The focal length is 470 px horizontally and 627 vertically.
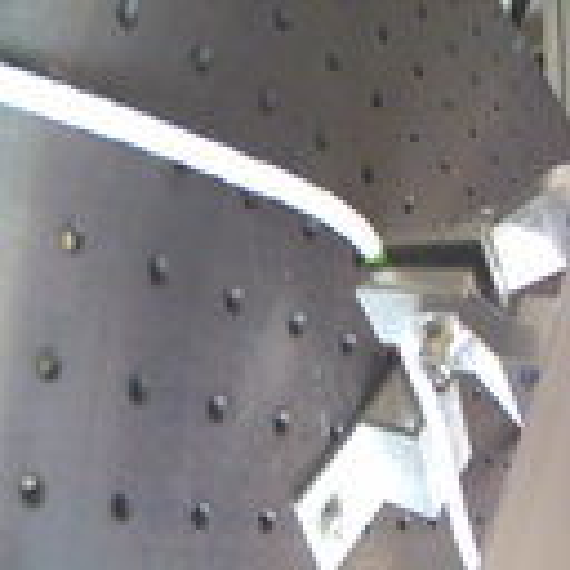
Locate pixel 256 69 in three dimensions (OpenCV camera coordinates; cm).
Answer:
(-0.8, -5.1, 14.2)

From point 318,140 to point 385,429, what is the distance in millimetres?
79

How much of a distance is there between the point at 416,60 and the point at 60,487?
185 millimetres

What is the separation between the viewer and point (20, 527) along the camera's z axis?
0.098 meters

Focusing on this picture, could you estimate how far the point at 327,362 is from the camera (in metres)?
0.159

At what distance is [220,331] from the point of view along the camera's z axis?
0.134 m

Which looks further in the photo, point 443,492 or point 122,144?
point 443,492

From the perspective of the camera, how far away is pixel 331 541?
0.150 m

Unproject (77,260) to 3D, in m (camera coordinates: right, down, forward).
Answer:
(-0.051, -0.004, 0.109)

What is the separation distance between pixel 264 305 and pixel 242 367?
1.6 cm

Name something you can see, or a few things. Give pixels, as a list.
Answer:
- cable (224,158)

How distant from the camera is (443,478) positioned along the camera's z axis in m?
0.155

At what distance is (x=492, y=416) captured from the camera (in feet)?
0.761

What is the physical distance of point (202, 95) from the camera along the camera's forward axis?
0.429 ft

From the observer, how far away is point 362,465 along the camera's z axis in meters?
0.165

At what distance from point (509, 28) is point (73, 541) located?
30.5 centimetres

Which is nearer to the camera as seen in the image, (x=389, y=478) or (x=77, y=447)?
(x=77, y=447)

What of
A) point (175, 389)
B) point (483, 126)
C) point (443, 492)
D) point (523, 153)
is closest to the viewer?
point (175, 389)
